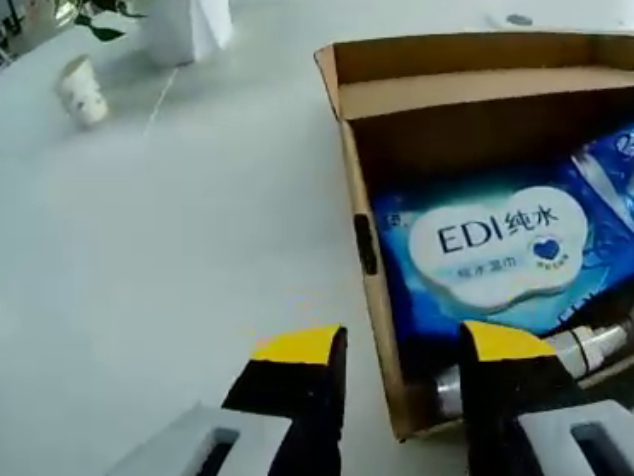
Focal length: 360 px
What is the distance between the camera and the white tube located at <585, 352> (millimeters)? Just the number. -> 143
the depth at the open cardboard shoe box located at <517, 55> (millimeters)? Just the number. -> 284
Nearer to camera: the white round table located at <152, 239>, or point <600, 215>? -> point <600, 215>
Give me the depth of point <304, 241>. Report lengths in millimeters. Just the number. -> 256
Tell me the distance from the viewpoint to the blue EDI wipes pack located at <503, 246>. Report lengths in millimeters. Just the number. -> 182
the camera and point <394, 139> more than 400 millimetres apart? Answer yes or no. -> no
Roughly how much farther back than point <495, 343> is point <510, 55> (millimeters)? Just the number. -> 194
